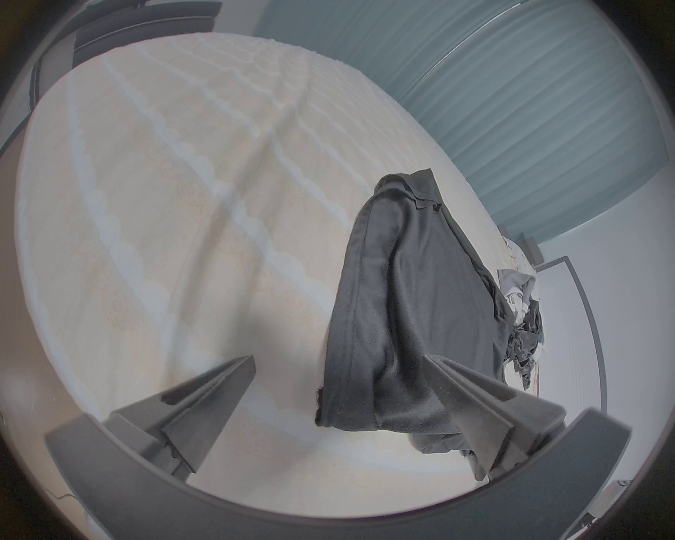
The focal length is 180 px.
<question>The surface at (385, 271) vs the surface at (230, 398): is the first one nearer the camera? Write 1 for yes and 0 for no.</question>
<answer>0</answer>
<question>Camera distance of the surface at (476, 233)?</question>
<answer>18.1 inches</answer>
<question>What's the range from the camera to the surface at (356, 128)?</question>
<answer>10.3 inches</answer>
<question>Please report the distance between the lens and the surface at (370, 249).</question>
<answer>6.1 inches</answer>
